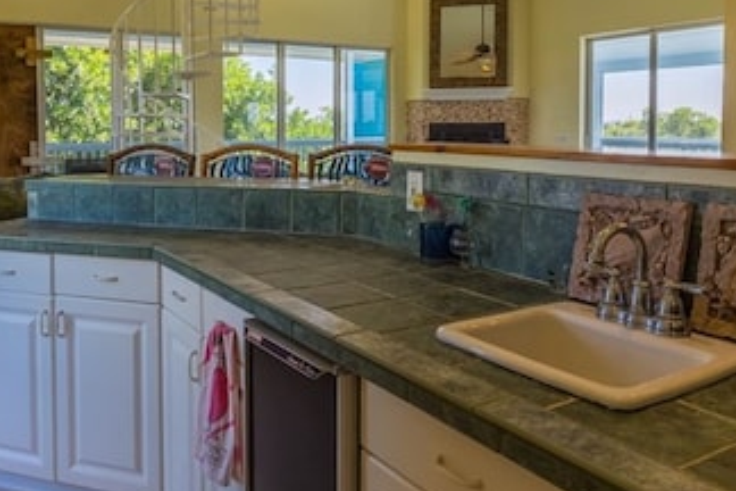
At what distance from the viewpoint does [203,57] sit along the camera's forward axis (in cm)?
606

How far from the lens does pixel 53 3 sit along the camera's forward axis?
20.2ft

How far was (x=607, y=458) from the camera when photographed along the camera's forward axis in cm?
91

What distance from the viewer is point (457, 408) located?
1.07 m

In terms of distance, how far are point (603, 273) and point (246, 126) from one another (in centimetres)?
657

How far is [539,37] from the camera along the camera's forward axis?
7973 mm

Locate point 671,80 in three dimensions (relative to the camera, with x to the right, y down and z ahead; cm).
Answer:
(301, -169, 697)

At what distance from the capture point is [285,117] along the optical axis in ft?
25.7

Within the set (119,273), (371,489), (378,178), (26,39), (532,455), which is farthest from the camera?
(26,39)

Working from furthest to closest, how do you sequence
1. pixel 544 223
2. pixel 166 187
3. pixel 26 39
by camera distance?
pixel 26 39 → pixel 166 187 → pixel 544 223

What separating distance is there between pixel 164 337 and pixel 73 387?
395 mm

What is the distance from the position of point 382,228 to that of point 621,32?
6019 mm

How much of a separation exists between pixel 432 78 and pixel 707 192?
273 inches

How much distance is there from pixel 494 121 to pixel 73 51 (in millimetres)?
4774

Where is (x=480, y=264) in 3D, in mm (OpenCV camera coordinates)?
(296, 41, 1901)

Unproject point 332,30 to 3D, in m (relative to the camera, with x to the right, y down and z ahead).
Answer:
(-0.42, -2.56, 7.78)

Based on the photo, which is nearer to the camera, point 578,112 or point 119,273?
point 119,273

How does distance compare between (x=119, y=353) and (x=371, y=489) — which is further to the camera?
(x=119, y=353)

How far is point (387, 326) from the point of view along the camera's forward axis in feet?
4.68

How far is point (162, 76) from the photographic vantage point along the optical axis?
650 centimetres

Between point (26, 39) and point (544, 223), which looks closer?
point (544, 223)

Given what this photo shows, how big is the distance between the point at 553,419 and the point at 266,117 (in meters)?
7.09

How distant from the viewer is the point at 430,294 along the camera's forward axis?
5.47ft
